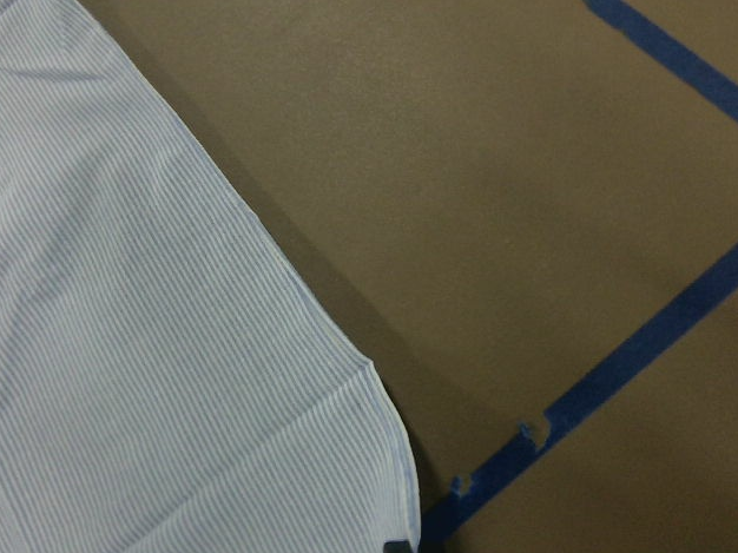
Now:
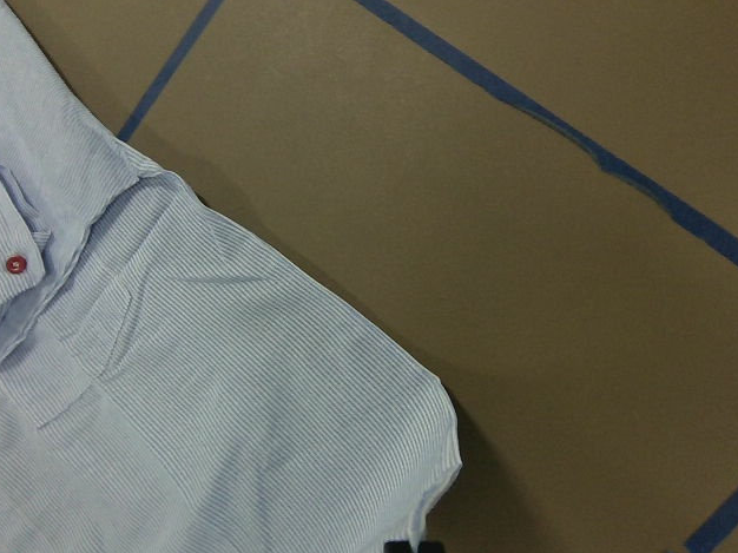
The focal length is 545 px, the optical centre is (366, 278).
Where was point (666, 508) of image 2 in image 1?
[529, 368]
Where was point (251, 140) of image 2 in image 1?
out of view
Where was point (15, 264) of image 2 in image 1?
out of view
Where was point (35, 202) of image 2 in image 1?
out of view
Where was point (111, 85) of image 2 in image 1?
out of view
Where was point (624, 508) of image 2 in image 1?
[475, 365]
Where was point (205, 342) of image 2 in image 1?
[21, 136]
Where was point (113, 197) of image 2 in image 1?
out of view
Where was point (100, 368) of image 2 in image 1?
out of view
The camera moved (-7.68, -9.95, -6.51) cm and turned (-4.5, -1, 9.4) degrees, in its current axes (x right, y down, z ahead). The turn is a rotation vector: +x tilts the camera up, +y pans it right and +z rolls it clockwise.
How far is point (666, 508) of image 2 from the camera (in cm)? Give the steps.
In image 1: (529, 368)
Lens distortion: small
With the camera's turn undone = (529, 368) rotated by (4.5, 1, -9.4) degrees = (547, 297)
Disparity in y = 297 - 508 = -211 px
Pixels from centre = 297 - 278 = 19 px
Depth = (focal length × move down - pixels from centre × move ahead) / disparity = (545 × (-9.95) - 19 × (-6.51)) / (-211) = (-5422.75 - (-123.69)) / (-211) = -5299.06 / (-211) = 25.1 cm
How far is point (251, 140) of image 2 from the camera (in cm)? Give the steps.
In image 1: out of view, so can't triangulate
Estimated depth ≈ 33.4 cm
